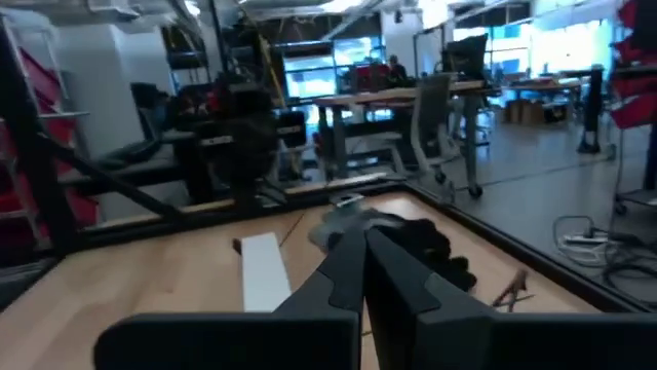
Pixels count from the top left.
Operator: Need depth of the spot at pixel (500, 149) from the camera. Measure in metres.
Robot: 4.21 m
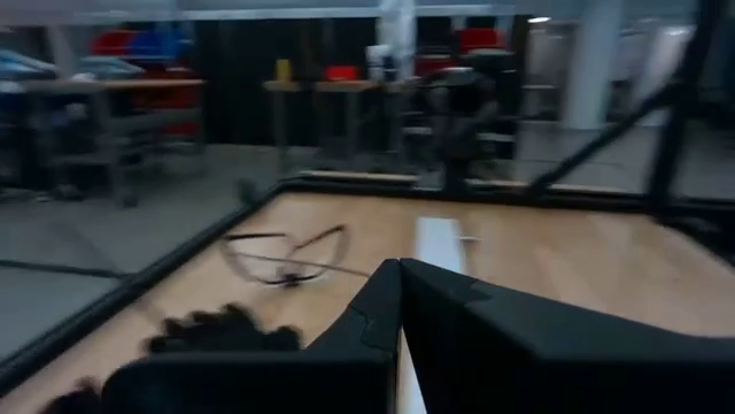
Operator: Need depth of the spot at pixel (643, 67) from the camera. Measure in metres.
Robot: 4.16 m
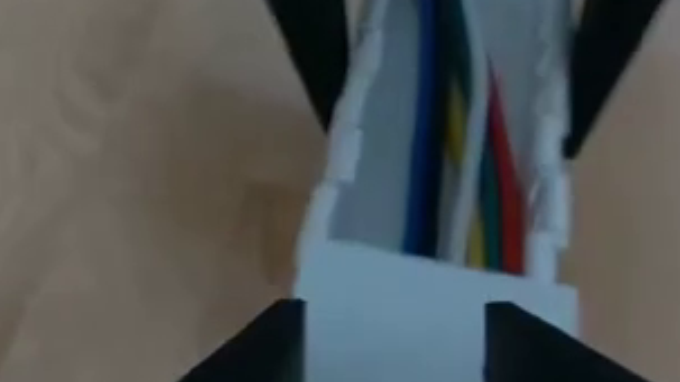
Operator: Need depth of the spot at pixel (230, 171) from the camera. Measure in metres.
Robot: 0.20 m
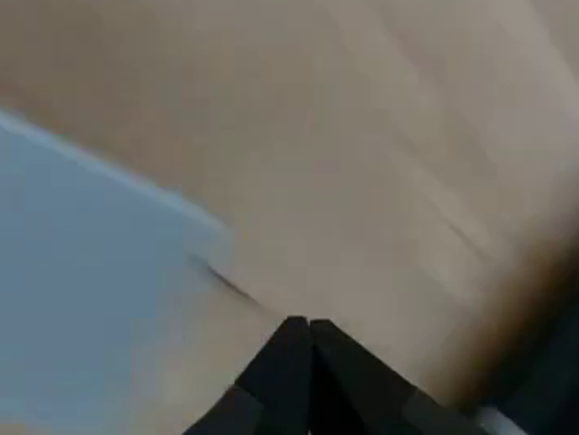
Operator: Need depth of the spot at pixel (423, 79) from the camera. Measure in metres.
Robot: 0.17 m
